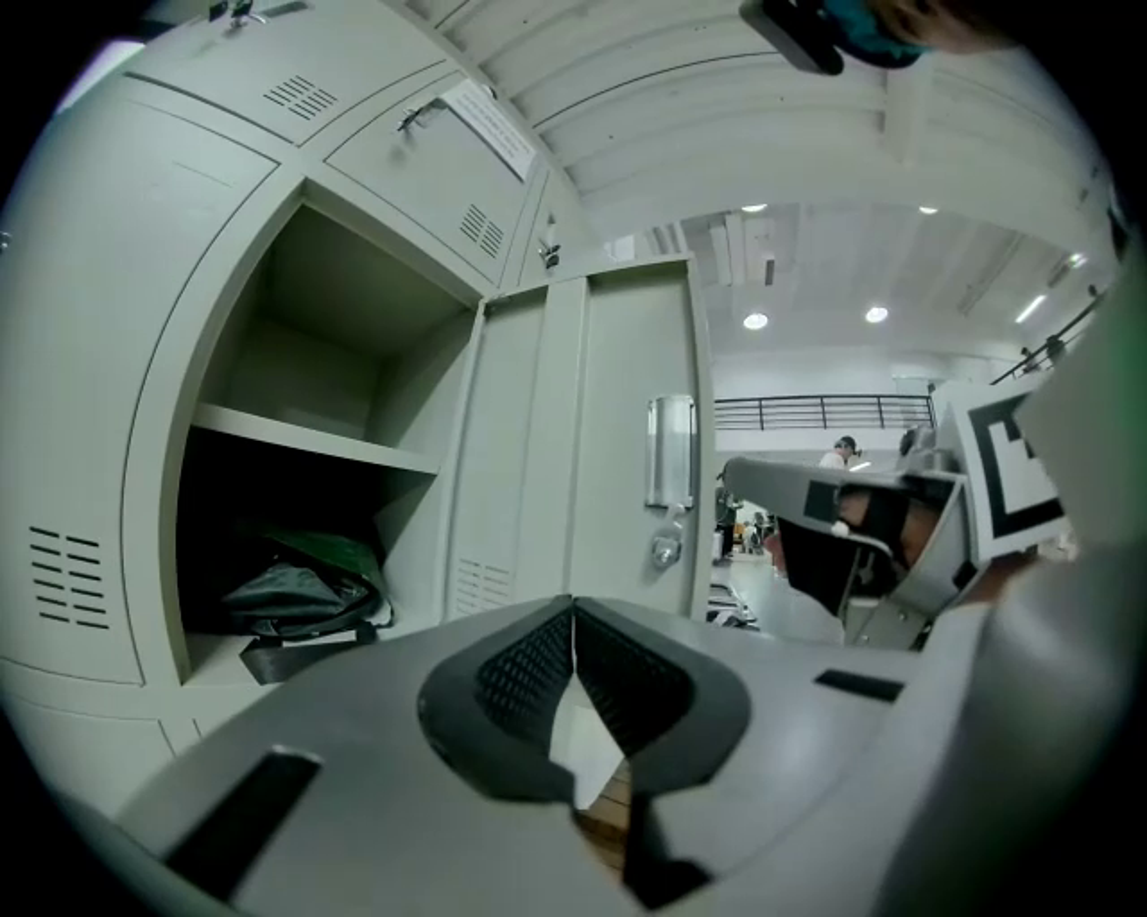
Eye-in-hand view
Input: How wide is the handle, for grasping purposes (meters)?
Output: 0.035 m
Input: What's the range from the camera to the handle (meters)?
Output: 0.202 m
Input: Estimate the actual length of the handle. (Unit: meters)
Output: 0.092 m
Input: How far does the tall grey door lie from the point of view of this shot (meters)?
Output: 0.221 m
